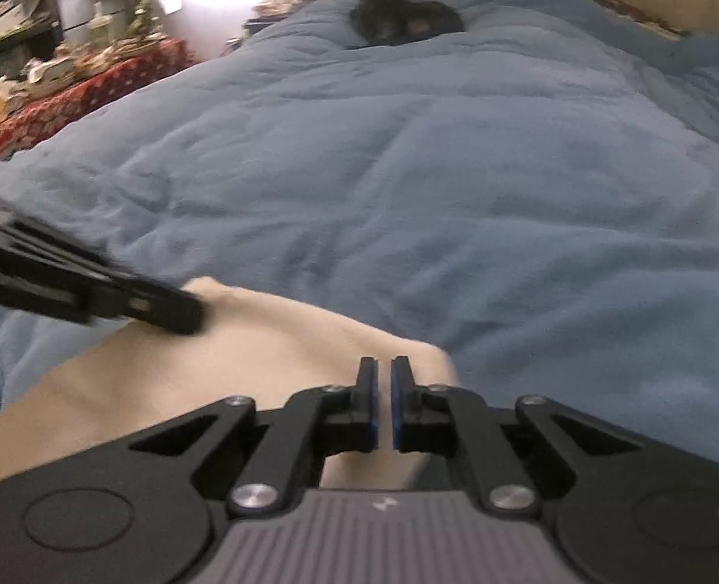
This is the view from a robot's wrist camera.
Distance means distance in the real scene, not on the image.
How far would I have to move to get from the point at x=681, y=208 to the point at x=55, y=125 in a straight line? 141.7 cm
Relative to the point at x=631, y=161, how far back does the point at x=55, y=125 sit? 72.4 cm
Depth-wise, the point at x=658, y=232 or the point at x=286, y=142: which comes first? the point at x=658, y=232
